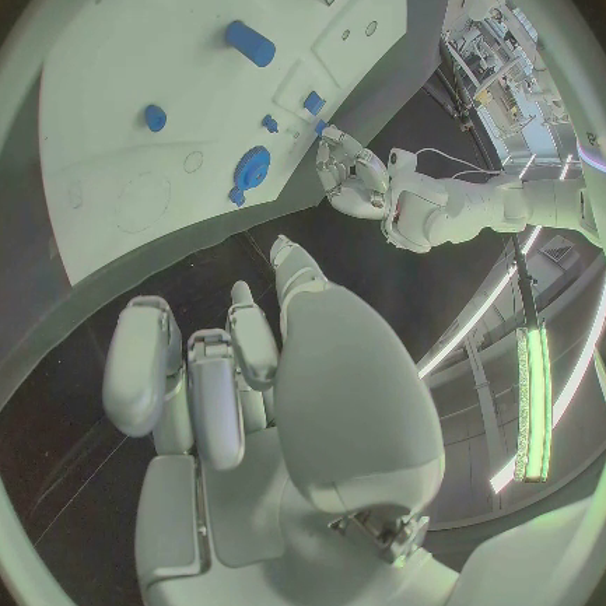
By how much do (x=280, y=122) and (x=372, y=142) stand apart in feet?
1.79

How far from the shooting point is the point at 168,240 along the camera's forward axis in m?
0.22

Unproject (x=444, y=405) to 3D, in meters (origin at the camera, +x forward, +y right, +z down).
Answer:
(2.039, 1.978, 1.115)

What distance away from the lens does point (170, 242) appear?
0.731 ft

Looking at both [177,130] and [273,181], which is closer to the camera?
[177,130]

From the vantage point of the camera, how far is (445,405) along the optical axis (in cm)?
203.0

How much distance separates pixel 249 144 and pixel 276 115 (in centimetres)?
4.7

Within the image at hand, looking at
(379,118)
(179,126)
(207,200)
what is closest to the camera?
(179,126)

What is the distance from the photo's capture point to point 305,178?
0.46 meters

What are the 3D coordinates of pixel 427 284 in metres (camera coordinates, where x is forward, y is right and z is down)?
(0.797, 0.601, -0.075)

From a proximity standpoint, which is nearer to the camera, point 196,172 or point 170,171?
point 170,171

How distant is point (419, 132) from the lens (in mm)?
508

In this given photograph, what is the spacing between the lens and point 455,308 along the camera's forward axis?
2.602 ft

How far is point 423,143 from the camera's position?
52.1 cm

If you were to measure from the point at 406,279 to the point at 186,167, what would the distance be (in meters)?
0.91

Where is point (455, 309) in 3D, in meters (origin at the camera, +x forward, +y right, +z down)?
(0.796, 0.795, 0.021)

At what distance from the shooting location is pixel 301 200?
59.1 centimetres

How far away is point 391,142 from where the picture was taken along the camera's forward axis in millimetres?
559

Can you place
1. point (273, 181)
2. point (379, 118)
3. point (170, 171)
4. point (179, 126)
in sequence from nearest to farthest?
point (179, 126)
point (170, 171)
point (273, 181)
point (379, 118)

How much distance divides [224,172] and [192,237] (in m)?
0.10

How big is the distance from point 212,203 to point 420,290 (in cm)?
91.3

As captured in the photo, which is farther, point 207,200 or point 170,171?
point 207,200
